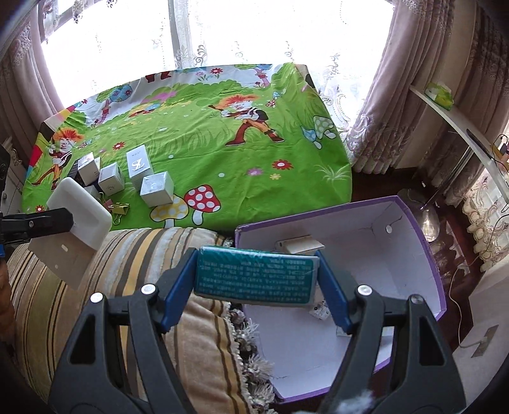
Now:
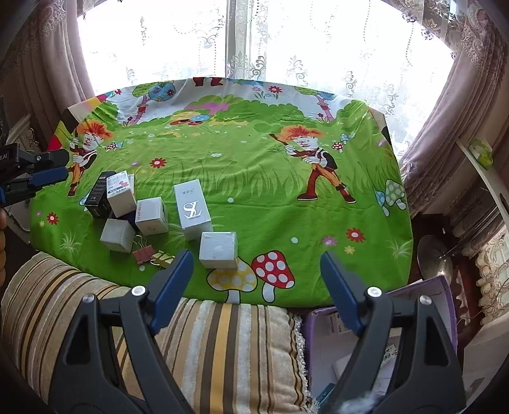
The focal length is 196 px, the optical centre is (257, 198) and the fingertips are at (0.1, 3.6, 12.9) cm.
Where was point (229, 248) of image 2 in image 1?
[161, 183]
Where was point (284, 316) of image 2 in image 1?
[210, 234]
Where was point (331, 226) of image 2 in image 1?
[257, 161]
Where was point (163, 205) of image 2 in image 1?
[119, 169]
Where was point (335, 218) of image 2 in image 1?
[261, 155]
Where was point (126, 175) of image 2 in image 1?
[92, 154]
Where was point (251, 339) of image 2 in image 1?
[170, 243]
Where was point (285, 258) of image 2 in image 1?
[212, 189]
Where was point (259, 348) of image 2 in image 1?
[175, 249]
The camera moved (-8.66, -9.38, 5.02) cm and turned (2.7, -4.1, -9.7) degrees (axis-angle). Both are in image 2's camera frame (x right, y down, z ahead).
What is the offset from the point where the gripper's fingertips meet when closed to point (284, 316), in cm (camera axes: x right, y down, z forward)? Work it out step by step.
Match in image 1: (210, 234)
Lens distortion: too large to triangulate
Depth by eye ≈ 20.5 cm
Right of the camera ≈ 3.3 cm
Down from the camera ≈ 14.4 cm
From the fingertips = (right, down, depth) - fingertips = (3.3, 14.4, 20.5) - (0.1, 3.6, 12.9) = (3.2, 10.8, 7.6) cm
Is that point where the fingertips would close? no
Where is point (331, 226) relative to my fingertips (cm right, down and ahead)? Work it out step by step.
Match in image 1: (257, 161)
Lens distortion: too large to triangulate
Depth by eye ≈ 30.3 cm
Right of the camera ≈ 12.1 cm
Down from the camera ≈ 4.7 cm
From the fingertips = (right, down, depth) - fingertips = (12.1, 4.7, 30.3) - (0.1, 3.6, 12.9) = (12.0, 1.1, 17.4) cm
Is that point where the fingertips would close? no
